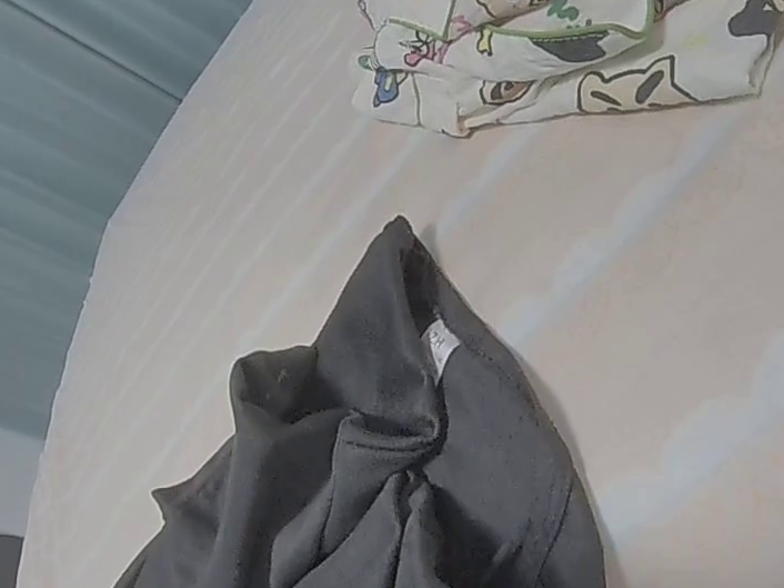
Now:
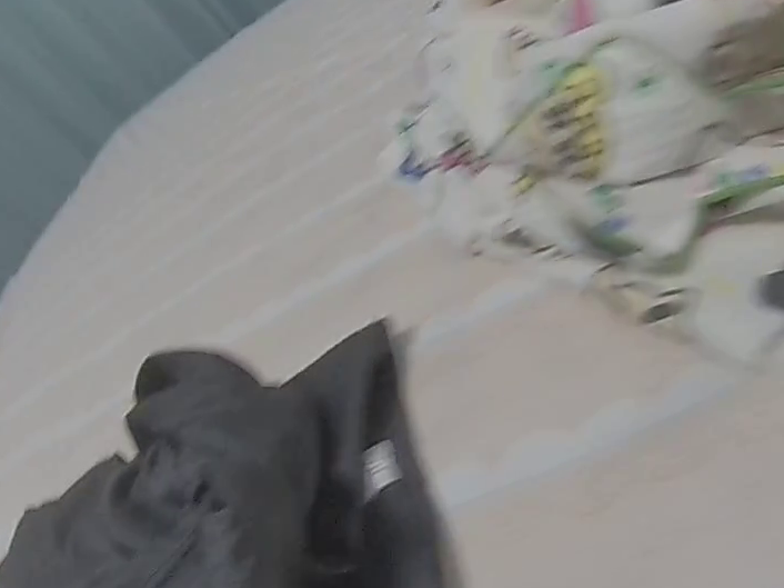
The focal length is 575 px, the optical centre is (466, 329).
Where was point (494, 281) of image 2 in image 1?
[493, 145]
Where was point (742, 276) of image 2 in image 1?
[710, 26]
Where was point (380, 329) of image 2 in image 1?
[398, 228]
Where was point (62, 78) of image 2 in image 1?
[40, 195]
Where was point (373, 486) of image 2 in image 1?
[438, 361]
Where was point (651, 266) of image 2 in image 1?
[626, 52]
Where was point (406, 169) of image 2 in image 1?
[380, 96]
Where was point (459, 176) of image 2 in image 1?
[428, 68]
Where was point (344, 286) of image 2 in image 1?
[358, 222]
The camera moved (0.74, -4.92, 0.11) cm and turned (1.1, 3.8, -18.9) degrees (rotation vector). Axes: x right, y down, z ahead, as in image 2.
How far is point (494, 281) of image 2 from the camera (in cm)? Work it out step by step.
In image 1: (493, 145)
Lens distortion: small
With the camera's turn undone = (493, 145) rotated by (-1.1, -3.8, 18.9) degrees = (511, 170)
Parallax in y = 170 − 281 = -111 px
Pixels from centre = 170 − 329 = -159 px
Depth = (focal length × move down − pixels from centre × move ahead) / parallax = (575 × (-4.92) − (-159) × 0.11) / (-111) = (-2829 − (-17.49)) / (-111) = -2811.51 / (-111) = 25.3 cm
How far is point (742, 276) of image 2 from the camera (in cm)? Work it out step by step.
In image 1: (710, 26)
Lens distortion: too large to triangulate
Depth by eye ≈ 17.4 cm
